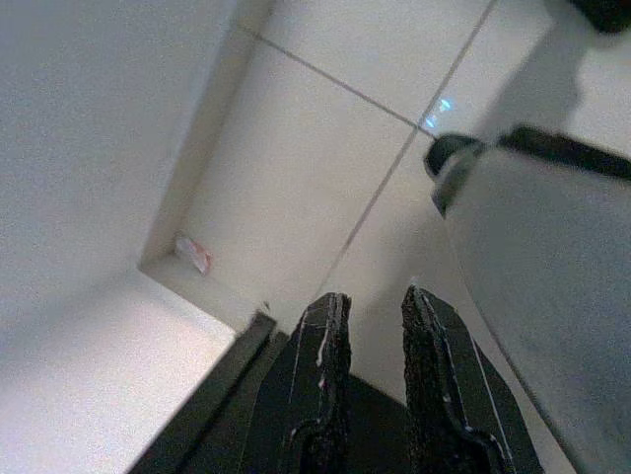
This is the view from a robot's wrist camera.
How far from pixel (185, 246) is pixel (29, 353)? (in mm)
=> approx 304 millimetres
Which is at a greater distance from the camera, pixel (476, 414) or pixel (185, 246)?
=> I'd go with pixel (185, 246).
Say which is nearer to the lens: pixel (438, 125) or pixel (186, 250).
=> Pixel (438, 125), it seems.
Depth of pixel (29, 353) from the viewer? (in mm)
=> 432 millimetres from the camera.
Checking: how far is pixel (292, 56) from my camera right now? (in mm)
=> The camera is 596 millimetres from pixel (292, 56).
